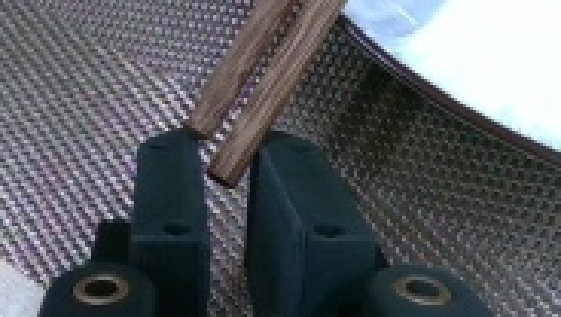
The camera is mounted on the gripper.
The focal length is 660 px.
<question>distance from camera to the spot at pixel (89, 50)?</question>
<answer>14.1 cm.</answer>
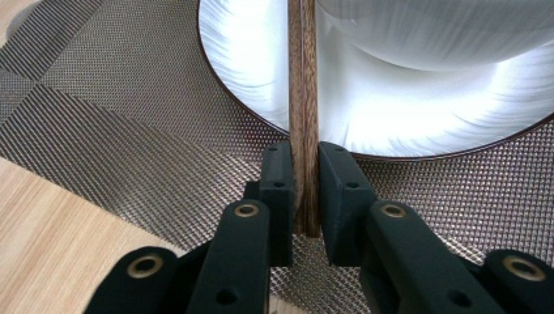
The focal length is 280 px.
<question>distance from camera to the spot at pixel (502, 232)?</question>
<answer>11.5 cm.</answer>
